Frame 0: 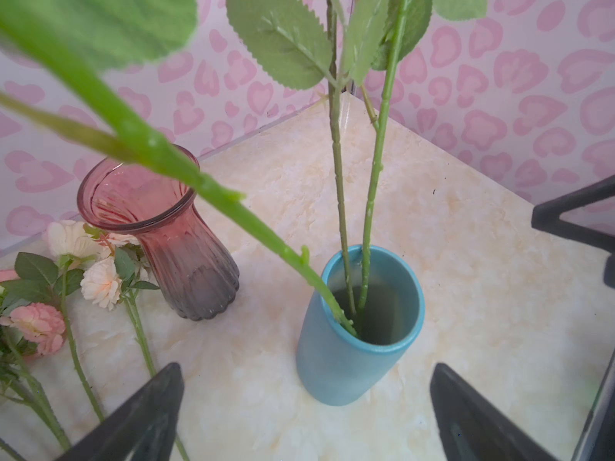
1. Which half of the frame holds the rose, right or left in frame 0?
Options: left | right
left
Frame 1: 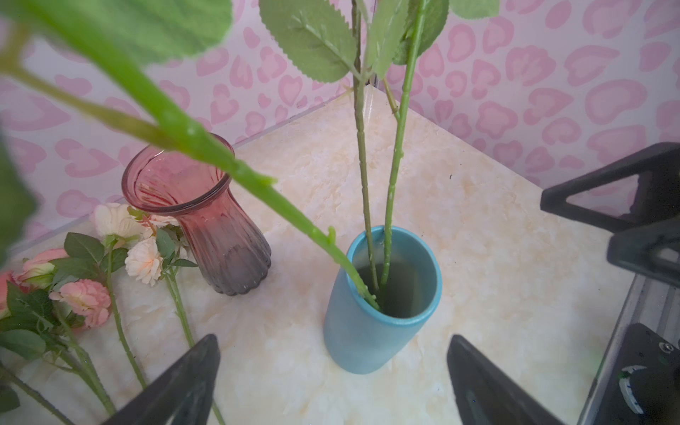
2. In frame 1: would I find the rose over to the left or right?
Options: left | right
left
